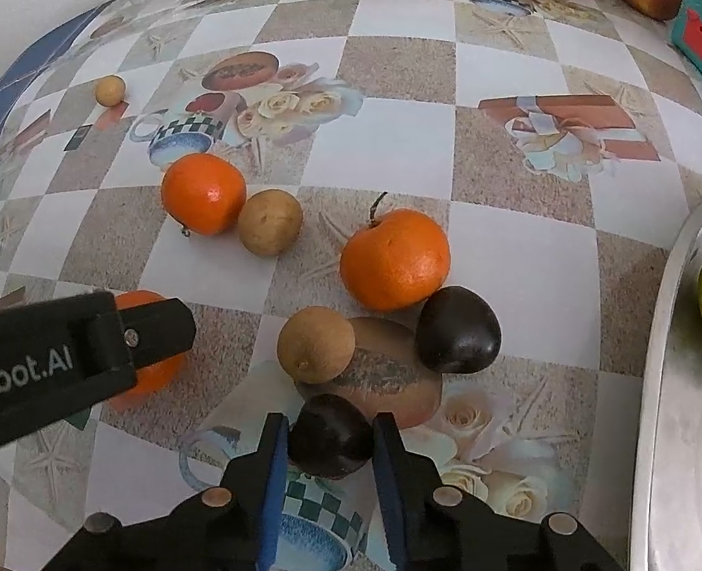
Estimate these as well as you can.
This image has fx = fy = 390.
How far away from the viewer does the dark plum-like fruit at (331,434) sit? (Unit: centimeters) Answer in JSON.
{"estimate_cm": 10.8}
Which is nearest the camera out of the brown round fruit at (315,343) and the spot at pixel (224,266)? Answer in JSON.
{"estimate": "brown round fruit at (315,343)"}
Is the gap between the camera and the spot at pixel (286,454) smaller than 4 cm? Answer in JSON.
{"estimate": false}
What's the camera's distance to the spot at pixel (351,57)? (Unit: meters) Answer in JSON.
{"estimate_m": 0.198}
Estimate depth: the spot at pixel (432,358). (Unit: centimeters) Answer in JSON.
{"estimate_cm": 11.5}
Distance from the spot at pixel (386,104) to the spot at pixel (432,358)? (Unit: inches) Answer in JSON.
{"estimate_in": 5.1}
